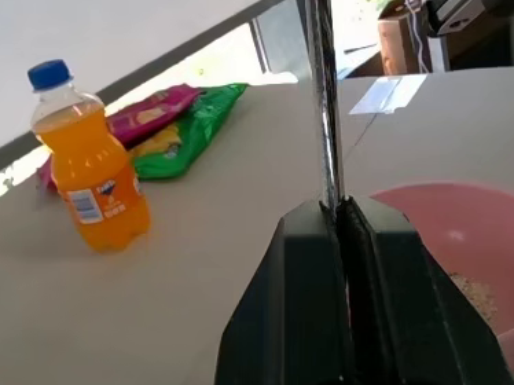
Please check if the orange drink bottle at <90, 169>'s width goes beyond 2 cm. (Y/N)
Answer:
Y.
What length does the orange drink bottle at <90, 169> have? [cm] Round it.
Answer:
16
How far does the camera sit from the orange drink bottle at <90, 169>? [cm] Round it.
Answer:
43
